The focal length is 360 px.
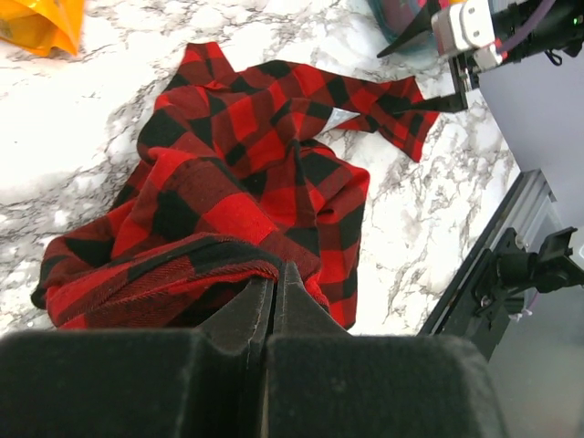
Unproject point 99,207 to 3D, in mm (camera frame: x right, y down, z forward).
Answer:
(-180, -15, 329)

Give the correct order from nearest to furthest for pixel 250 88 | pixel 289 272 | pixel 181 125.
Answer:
1. pixel 289 272
2. pixel 181 125
3. pixel 250 88

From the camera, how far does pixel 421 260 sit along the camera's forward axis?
1.827 ft

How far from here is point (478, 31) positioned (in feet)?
1.040

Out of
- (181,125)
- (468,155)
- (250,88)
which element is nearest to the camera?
(181,125)

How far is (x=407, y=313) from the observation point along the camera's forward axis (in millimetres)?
523

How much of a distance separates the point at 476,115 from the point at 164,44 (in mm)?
605

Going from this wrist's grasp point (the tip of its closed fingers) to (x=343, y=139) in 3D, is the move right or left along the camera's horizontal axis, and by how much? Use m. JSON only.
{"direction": "right", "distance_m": 0.076}

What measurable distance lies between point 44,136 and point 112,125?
58 mm

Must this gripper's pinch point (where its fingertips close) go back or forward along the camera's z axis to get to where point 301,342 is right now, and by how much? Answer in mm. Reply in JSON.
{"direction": "back", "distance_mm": 116}

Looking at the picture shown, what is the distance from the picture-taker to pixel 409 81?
54.7 cm

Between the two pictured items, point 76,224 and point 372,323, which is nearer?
point 76,224

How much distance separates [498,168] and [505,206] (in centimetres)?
8.0

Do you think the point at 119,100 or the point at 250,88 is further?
the point at 250,88

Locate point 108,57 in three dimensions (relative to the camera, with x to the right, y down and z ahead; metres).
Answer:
(-0.186, -0.166, 0.352)

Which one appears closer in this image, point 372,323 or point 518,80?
point 372,323

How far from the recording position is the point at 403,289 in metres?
0.527

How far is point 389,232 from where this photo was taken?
528mm

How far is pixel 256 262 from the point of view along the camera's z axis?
0.430 ft

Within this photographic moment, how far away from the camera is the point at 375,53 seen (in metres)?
0.572

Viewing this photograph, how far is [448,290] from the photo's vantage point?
0.583 metres

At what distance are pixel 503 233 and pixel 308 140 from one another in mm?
486

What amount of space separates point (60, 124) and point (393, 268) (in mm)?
439

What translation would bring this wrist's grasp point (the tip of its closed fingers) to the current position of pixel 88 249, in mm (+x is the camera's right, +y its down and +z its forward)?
(-157, 2, 130)

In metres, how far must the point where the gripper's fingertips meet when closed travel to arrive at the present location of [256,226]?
0.081

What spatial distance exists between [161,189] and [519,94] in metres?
0.782

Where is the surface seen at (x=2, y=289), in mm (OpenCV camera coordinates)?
(-234, 53, 282)
